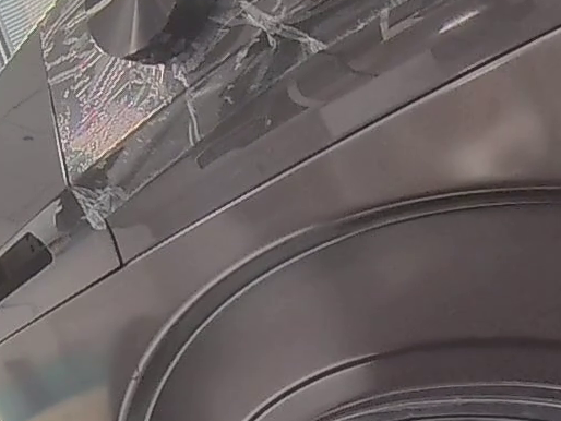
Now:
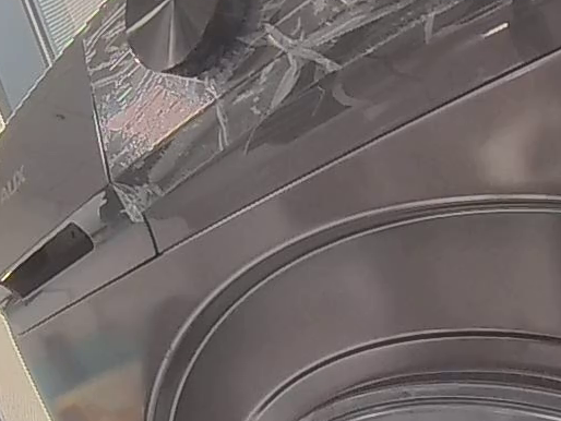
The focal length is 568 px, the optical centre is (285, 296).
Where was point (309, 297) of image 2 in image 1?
[292, 308]
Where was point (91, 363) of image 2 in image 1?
[55, 388]
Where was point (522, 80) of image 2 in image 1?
[531, 54]
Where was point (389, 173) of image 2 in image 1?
[382, 165]
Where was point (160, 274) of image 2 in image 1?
[126, 287]
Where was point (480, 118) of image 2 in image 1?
[487, 98]
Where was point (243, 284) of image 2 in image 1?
[218, 295]
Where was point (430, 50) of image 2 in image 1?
[429, 24]
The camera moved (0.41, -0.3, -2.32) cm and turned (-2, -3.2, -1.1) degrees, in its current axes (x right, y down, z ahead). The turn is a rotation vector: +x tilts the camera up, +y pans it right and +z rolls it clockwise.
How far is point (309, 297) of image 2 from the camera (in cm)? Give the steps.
Same point in image 1: (292, 308)
Lens distortion: small
With the camera's turn undone = (292, 308) rotated by (2, 3.2, 1.1) degrees = (324, 289)
Shift in x = 324 - 309 = 15 px
Pixels from centre = 324 - 285 = 39 px
Depth = (focal length * move right - pixels from centre * move ahead) / shift = (568 * 0.41 - 39 * (-2.32)) / 15 = (232.88 - (-90.48)) / 15 = 323.36 / 15 = 21.6 cm
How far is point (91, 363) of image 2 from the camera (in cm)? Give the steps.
Same point in image 1: (55, 388)
Lens distortion: too large to triangulate
Estimated depth ~ 32.9 cm
